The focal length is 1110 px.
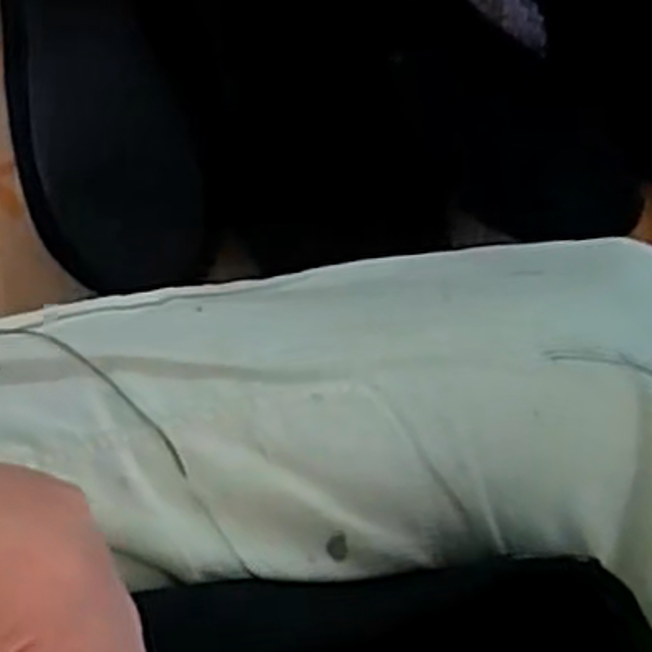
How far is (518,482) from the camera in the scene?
15.77 inches

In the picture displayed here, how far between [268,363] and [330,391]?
0.025 meters

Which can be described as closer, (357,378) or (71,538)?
(71,538)

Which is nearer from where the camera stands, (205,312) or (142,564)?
(142,564)

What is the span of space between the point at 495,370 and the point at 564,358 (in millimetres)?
24

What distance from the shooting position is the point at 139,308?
424mm

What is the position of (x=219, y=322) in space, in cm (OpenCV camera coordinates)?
(-4.0, -0.1, 41.7)

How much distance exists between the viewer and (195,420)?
0.391 meters

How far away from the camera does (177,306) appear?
0.426 m

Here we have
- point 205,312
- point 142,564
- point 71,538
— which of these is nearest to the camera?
point 71,538

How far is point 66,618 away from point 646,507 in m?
0.222

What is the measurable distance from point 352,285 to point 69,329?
112 mm

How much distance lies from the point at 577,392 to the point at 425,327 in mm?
57

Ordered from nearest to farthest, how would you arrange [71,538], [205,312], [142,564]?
1. [71,538]
2. [142,564]
3. [205,312]

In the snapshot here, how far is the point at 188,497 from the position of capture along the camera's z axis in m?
0.380

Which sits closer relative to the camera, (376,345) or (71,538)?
(71,538)

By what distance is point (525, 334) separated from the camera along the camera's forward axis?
1.349 feet

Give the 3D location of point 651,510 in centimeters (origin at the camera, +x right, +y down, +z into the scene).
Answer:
(11.2, 6.4, 40.7)

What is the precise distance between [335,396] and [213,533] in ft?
0.210

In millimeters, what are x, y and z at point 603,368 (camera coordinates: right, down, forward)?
(95, 15, 400)

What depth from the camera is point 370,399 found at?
39.6cm

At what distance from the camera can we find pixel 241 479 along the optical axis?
38.6 cm

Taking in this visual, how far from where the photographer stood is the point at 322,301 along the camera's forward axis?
1.398 ft
